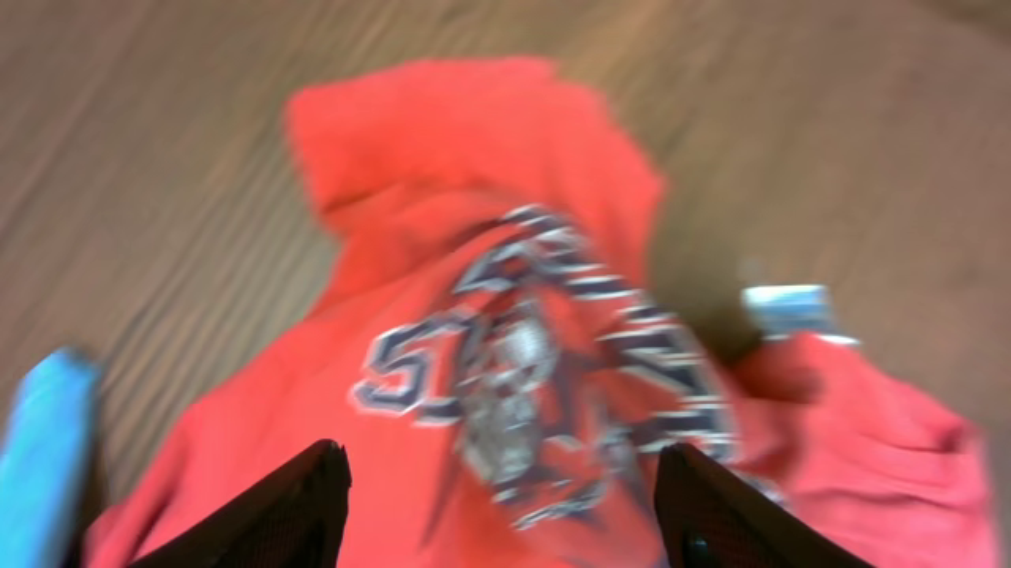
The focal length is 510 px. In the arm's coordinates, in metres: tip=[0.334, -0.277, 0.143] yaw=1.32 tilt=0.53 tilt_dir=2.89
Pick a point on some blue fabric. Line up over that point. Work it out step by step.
Blue fabric: pixel (48, 444)
Going straight down, the gripper lands at: (502, 386)
Error right in the picture ~ -0.216 m
Error up in the picture ~ -0.030 m
Picture right, in the arm's axes = (cos(yaw), sin(yaw)) = (cos(1.32), sin(1.32)) = (0.248, 0.969)
Picture up, in the arm's axes = (-sin(yaw), cos(yaw)) = (-0.969, 0.248)
Move = error right * picture right + error up * picture up = -0.216 * (0.248, 0.969) + (-0.030) * (-0.969, 0.248) = (-0.024, -0.217) m
New position = tip + move = (0.334, -0.277) + (-0.024, -0.217) = (0.310, -0.494) m
Length of the move = sqrt((-0.024)**2 + (-0.217)**2) = 0.218 m
Lined up to begin with (within 0.02 m)? 0.218 >= 0.02, so no
